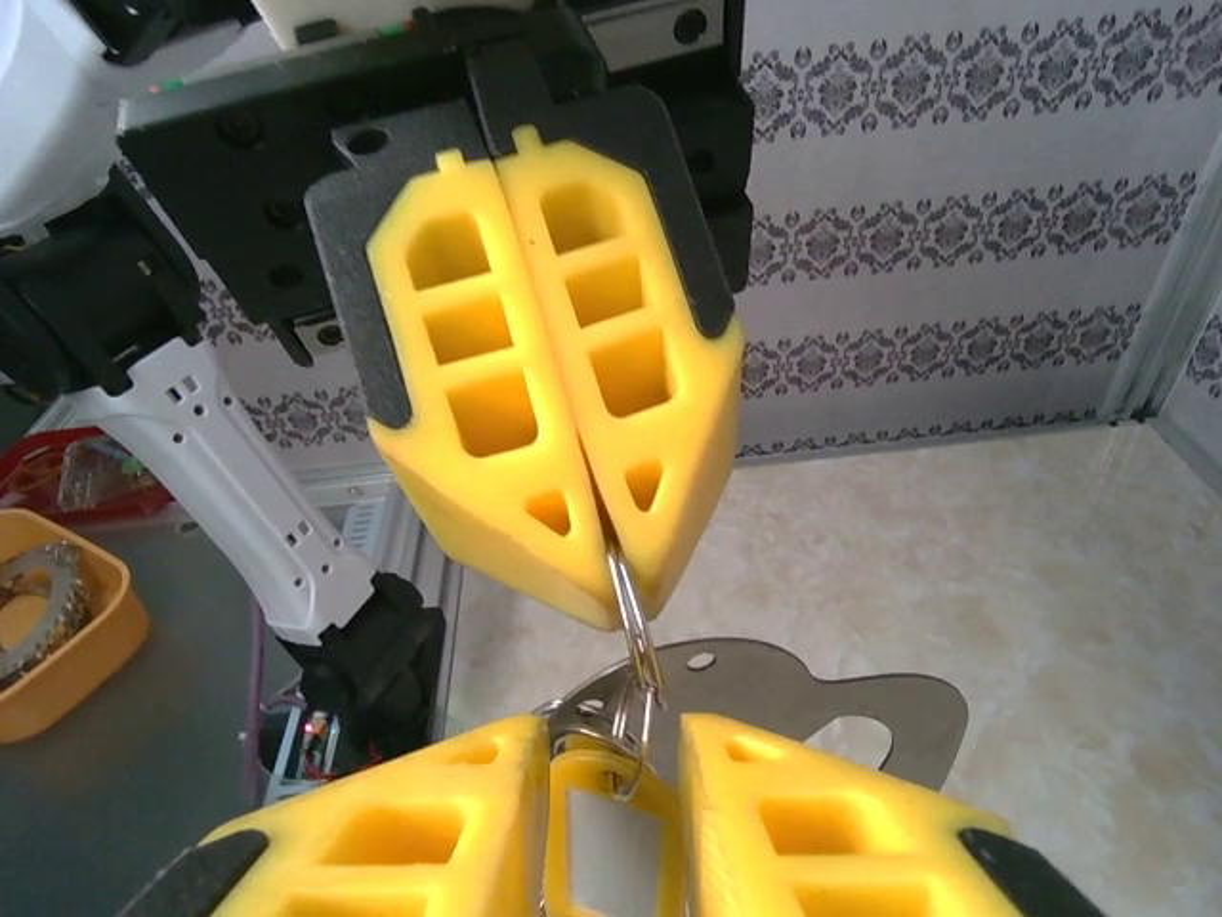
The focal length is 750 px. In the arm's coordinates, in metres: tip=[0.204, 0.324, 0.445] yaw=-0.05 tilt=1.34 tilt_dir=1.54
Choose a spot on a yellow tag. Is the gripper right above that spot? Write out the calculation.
Yellow tag: at (615, 851)
Where the gripper would land: (624, 802)
Offset right in the picture ≈ -0.002 m
Offset up in the picture ≈ -0.004 m
Picture right, in the arm's axes = (cos(yaw), sin(yaw)) = (cos(-0.05), sin(-0.05)) = (0.999, -0.050)
Picture up, in the arm's axes = (-sin(yaw), cos(yaw)) = (0.050, 0.999)
Move = offset right · picture right + offset up · picture up = -0.002 · (0.999, -0.050) + (-0.004) · (0.050, 0.999) = (-0.002, -0.004) m
Target = tip + move = (0.204, 0.324) + (-0.002, -0.004) = (0.202, 0.320) m
Distance to move = √((-0.002)² + (-0.004)²) = 0.004 m
Lined up (within 0.02 m)? 0.004 < 0.02, so yes
